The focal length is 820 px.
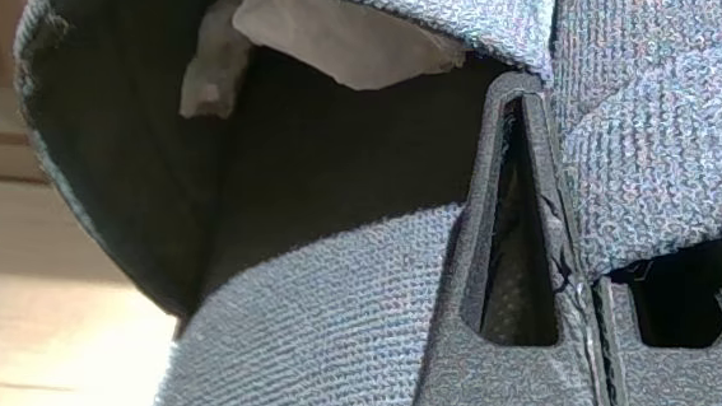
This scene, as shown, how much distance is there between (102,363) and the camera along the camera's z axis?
2.810 feet

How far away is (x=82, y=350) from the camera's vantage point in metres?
0.865

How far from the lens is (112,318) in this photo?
2.915 feet

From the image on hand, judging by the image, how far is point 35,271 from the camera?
92.8cm
